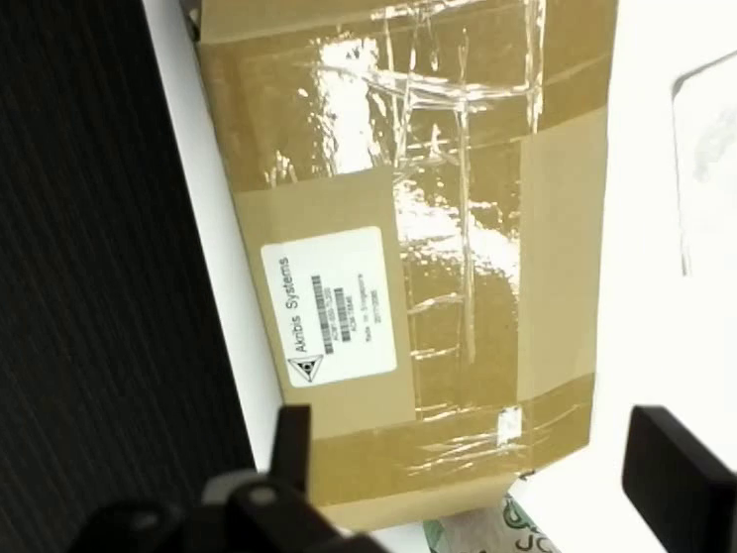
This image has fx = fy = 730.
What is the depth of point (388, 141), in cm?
28.3
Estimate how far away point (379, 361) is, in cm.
35.2
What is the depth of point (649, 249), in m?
0.414
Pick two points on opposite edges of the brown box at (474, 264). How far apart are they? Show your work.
Actual span ≈ 16.3 cm
Edge pixels: (251, 264), (598, 264)
Span in the image = 598 − 251 = 347 px
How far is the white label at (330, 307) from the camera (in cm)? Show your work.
Actual span ≈ 5.2 cm
Edge pixels: (276, 318), (388, 297)
Span in the image = √((388 − 276)² + (318 − 297)²) = 114 px
Distance = focal length × actual span / span in the image = 730 × 5.2 / 114 = 33.3 cm
